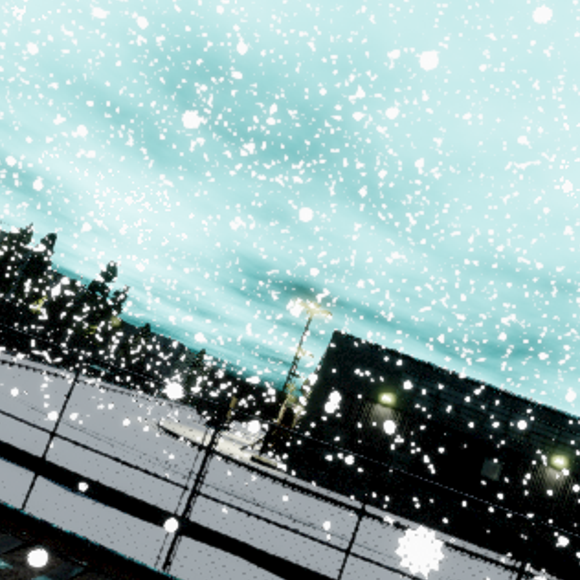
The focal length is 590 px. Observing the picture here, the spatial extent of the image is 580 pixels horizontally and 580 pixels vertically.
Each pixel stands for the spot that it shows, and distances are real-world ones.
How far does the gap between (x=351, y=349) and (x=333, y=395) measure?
22.3 m

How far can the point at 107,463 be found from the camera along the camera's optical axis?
39.6ft

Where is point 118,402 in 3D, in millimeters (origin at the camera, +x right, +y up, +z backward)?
(-12603, -8659, -42518)

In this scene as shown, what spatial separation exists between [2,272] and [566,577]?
64802 mm

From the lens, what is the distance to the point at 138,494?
9.87 m

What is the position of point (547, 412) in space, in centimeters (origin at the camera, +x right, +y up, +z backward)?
(1351, -661, -3000)

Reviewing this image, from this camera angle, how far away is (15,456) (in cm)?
1017

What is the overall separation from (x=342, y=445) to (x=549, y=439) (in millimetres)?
10860

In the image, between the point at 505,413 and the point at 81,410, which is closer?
the point at 81,410

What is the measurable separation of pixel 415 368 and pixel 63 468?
76.1 feet

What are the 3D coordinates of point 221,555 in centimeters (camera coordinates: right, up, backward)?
(-104, -408, -843)

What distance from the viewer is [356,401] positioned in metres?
30.1

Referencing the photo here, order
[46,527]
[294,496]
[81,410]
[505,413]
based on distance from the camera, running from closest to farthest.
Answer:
[46,527] → [294,496] → [81,410] → [505,413]

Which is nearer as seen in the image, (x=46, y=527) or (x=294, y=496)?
(x=46, y=527)

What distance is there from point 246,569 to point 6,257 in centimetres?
7000

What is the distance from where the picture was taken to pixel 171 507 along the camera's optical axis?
32.2 ft

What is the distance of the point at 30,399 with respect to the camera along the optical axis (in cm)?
2263

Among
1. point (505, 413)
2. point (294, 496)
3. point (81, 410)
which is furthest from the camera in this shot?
point (505, 413)

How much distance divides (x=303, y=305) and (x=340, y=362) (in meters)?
6.64

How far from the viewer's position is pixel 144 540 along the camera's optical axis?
25.3ft

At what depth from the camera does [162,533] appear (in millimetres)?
8497

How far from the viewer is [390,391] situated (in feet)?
99.1
